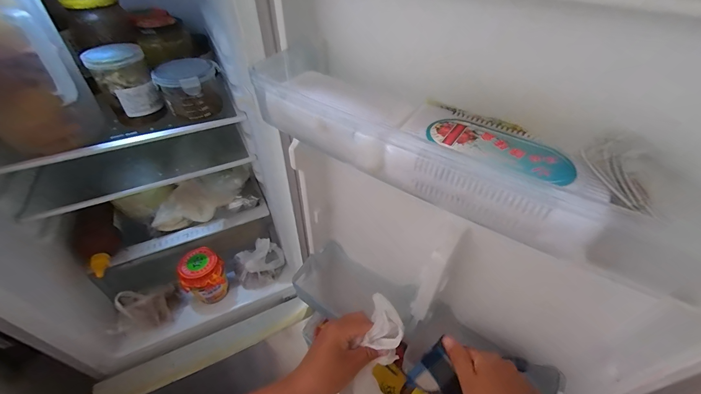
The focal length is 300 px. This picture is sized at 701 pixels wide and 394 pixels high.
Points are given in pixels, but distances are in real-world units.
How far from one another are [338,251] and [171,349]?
0.538 m

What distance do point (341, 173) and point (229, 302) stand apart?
0.529 meters

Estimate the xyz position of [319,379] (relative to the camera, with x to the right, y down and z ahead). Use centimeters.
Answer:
(-3.7, 22.0, 36.2)

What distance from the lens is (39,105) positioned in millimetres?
432

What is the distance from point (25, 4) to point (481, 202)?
0.560 meters

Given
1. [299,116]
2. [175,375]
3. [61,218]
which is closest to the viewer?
[299,116]

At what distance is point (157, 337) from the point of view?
27.51 inches

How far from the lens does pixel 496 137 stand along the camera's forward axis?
20.5 centimetres

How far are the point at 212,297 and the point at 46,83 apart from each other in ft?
1.694

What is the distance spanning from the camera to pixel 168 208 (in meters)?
0.703

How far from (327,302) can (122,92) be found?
0.484 metres

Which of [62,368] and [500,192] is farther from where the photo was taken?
[62,368]

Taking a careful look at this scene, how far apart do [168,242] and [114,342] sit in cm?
23.4

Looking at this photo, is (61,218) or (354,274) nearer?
(354,274)

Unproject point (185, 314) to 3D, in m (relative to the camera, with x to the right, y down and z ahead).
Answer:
(-0.406, 0.288, 0.738)

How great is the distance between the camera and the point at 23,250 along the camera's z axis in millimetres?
528

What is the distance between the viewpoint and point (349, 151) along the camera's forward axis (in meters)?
0.228

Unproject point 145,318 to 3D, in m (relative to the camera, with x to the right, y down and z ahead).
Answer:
(-0.438, 0.258, 0.641)

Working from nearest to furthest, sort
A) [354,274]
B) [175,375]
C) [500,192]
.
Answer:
[500,192] < [354,274] < [175,375]

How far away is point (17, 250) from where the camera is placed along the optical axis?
51.7cm

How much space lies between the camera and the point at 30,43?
1.284ft

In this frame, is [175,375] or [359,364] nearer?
[359,364]

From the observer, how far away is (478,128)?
21.1cm
